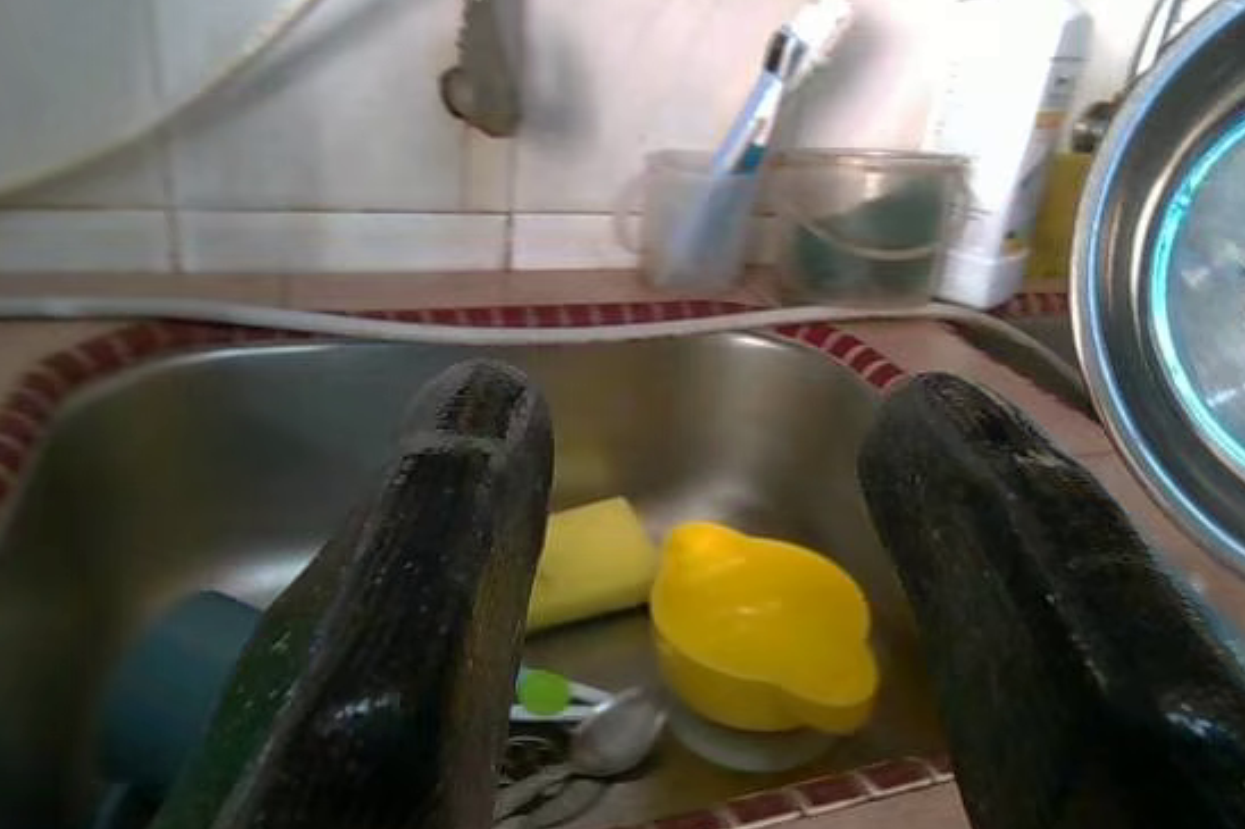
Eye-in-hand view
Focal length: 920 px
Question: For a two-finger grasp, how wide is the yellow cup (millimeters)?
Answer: 105mm

